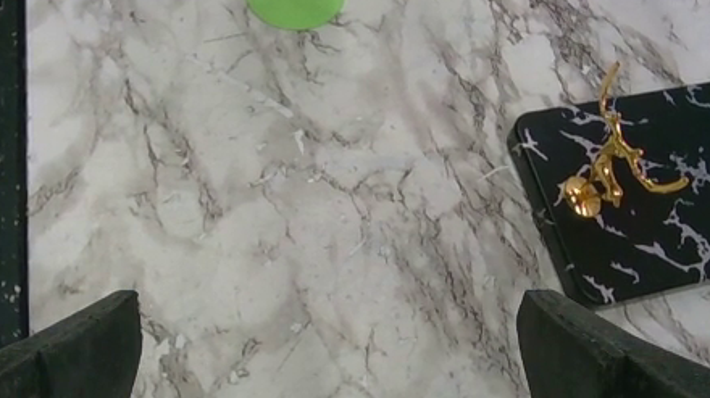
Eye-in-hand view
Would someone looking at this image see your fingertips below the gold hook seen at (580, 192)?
yes
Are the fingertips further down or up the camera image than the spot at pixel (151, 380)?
up
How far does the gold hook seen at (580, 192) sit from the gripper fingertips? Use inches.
about 11.8in
